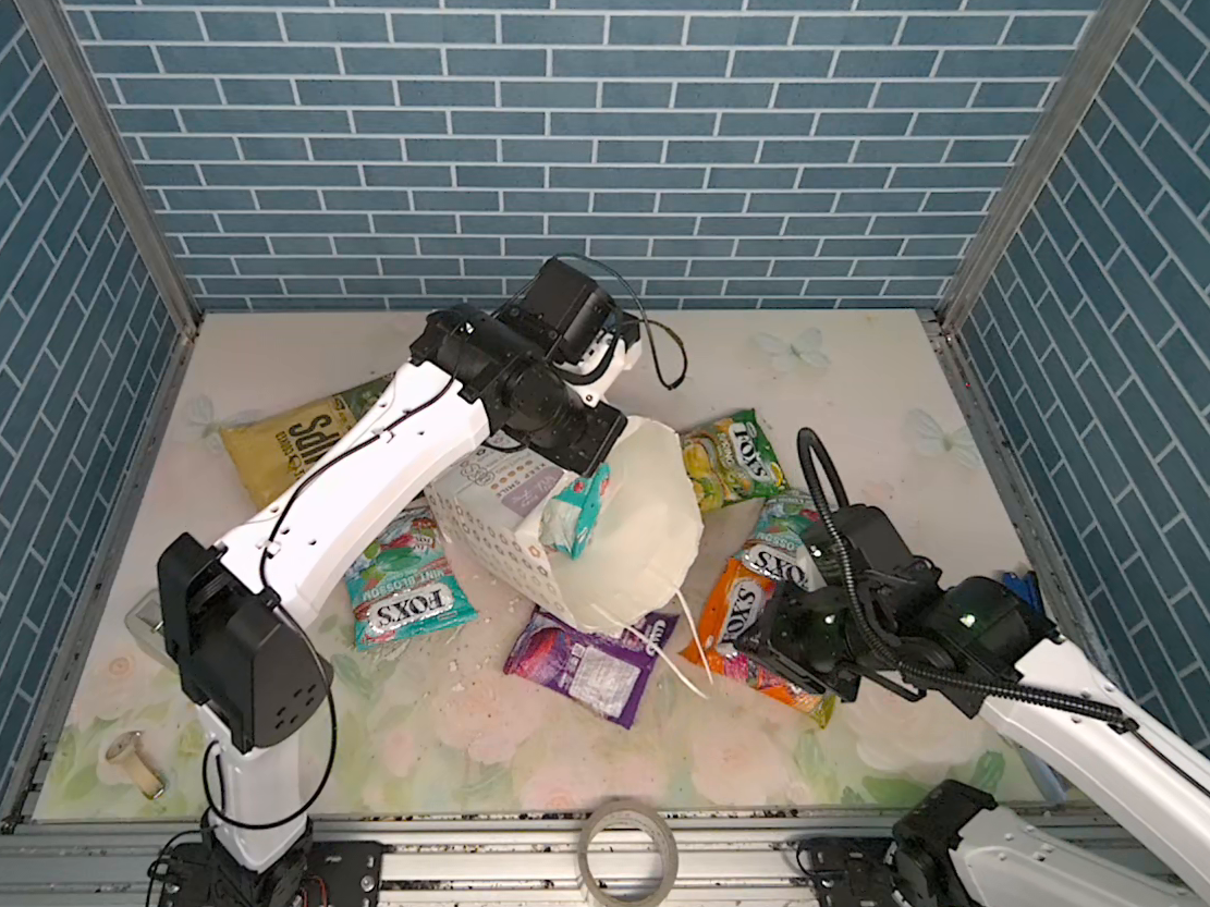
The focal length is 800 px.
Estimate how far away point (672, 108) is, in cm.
100.6
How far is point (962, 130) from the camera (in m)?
1.031
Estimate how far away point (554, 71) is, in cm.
96.4
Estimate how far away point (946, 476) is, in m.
1.065
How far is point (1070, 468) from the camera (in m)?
1.012
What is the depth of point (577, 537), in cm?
93.1
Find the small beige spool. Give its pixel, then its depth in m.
(127, 750), 0.812 m
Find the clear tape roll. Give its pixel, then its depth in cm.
(625, 906), 70.5 cm
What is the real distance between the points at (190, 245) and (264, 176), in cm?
18.5
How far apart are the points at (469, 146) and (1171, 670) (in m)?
0.997
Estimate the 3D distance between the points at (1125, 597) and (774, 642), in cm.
52.6
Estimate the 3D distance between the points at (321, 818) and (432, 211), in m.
0.757
